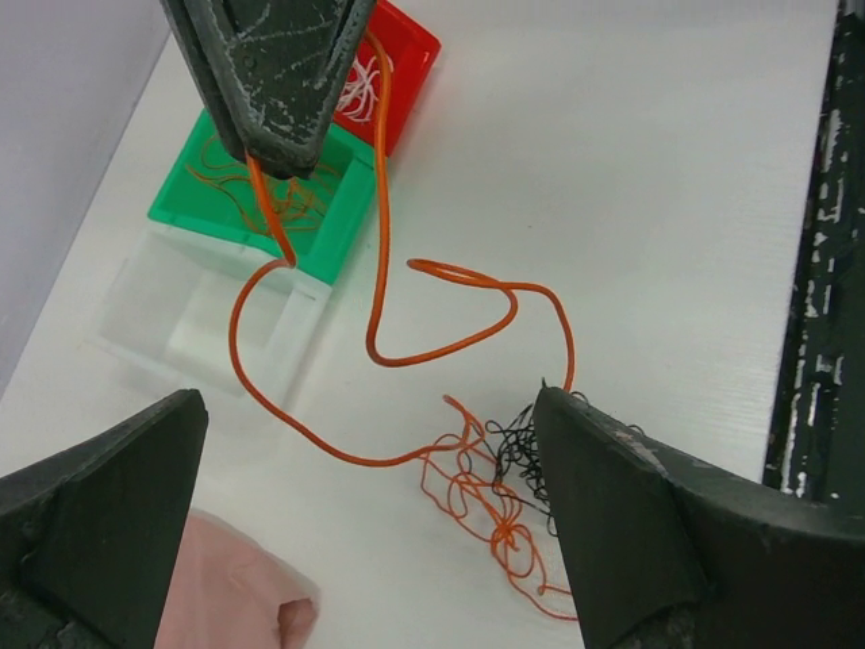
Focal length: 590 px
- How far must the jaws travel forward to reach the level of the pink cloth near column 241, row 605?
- 0.032 m.
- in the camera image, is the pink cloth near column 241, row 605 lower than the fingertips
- Yes.
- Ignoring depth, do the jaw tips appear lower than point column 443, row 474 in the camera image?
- No.
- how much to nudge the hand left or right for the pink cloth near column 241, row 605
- 0.095 m left.
